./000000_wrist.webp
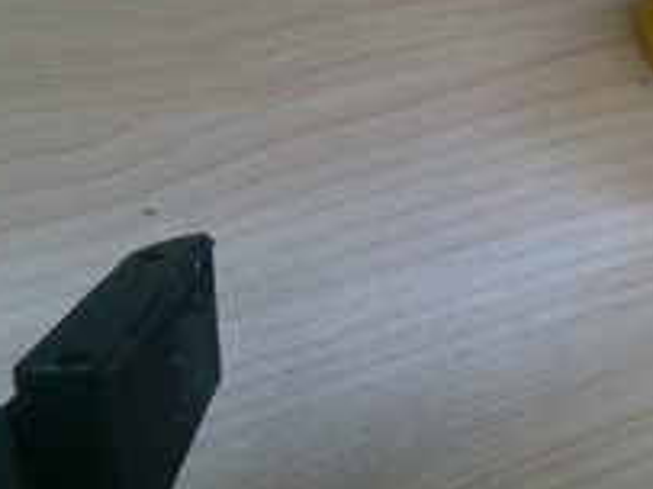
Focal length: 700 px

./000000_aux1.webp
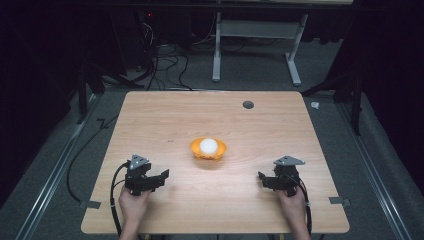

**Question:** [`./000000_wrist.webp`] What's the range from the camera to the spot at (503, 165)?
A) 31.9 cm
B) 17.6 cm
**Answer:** B

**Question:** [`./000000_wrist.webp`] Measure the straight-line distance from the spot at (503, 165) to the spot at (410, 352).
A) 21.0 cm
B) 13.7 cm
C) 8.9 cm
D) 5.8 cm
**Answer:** D

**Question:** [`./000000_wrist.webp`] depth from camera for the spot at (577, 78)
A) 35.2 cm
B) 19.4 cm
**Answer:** B

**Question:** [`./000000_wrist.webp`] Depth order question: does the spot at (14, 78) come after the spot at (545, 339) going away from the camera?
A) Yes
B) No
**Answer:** A

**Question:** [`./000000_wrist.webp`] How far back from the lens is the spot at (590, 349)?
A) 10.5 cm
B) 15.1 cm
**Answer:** B

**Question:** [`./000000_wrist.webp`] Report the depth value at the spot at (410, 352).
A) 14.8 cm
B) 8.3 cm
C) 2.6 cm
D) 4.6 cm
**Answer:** A

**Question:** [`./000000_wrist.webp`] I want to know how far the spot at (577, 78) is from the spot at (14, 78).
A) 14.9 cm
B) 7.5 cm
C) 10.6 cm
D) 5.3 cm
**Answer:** A

